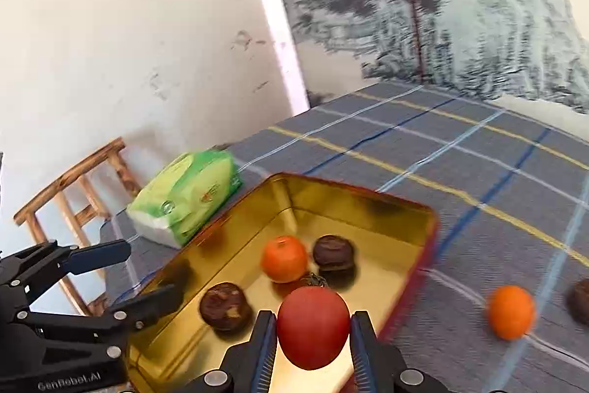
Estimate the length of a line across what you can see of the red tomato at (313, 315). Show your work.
True size: about 3.4 cm
Endpoints: (313, 286), (313, 369)
Size in pixels = 369 - 286 = 83 px
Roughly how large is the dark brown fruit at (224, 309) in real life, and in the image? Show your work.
True size: about 4.0 cm
Endpoints: (213, 286), (235, 330)
Size in pixels = sqrt((235 - 213)^2 + (330 - 286)^2) = 49 px
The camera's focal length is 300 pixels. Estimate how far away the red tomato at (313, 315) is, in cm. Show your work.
Distance from the camera = focal length * true size / size in pixels = 300 * 3.4 / 83 = 12.3 cm
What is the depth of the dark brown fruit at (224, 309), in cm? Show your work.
Distance from the camera = focal length * true size / size in pixels = 300 * 4.0 / 49 = 24.5 cm
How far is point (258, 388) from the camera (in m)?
0.08
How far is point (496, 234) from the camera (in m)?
0.26
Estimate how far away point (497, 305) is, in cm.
18.0
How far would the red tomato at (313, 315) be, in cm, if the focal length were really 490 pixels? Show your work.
Distance from the camera = focal length * true size / size in pixels = 490 * 3.4 / 83 = 20.1 cm
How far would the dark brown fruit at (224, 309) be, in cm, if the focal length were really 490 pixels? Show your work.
Distance from the camera = focal length * true size / size in pixels = 490 * 4.0 / 49 = 40.0 cm
